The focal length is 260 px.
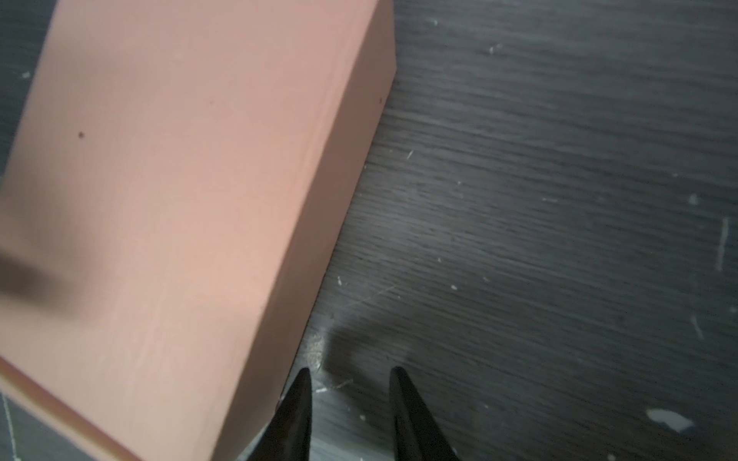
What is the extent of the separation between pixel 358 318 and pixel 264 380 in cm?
3.9

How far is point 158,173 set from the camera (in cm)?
7.8

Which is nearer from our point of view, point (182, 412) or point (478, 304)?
point (182, 412)

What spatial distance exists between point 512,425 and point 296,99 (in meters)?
0.128

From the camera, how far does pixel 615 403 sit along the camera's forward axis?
89mm

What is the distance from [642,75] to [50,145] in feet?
0.664

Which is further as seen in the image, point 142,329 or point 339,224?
point 339,224

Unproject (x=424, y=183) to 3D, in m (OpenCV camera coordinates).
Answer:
(0.028, -0.018, 0.102)

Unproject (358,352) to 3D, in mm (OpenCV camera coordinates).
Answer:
(2, 46, 105)

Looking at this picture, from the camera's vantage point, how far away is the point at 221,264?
0.073 metres

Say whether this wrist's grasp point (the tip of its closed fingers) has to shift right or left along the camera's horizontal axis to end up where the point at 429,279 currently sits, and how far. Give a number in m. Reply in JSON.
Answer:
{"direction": "right", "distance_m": 0.031}

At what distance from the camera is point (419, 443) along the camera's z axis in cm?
6.1

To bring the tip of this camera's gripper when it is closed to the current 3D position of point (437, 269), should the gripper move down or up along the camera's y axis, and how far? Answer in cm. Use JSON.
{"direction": "up", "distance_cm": 3.7}

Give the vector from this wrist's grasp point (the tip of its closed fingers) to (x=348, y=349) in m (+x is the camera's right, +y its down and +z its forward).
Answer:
(-0.001, -0.005, 0.012)

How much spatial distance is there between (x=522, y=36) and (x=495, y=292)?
0.295 ft

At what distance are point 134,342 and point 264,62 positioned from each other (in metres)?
0.085

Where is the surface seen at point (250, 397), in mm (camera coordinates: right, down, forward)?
(-32, 48, 80)

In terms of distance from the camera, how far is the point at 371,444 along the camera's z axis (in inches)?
4.09

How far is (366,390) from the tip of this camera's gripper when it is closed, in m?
0.015

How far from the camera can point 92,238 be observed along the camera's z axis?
0.265 ft

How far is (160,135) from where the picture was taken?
7.9cm

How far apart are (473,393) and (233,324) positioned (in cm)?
8.9

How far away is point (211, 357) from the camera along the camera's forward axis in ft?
0.233

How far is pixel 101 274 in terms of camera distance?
0.080 metres

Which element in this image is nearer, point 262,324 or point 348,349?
point 262,324
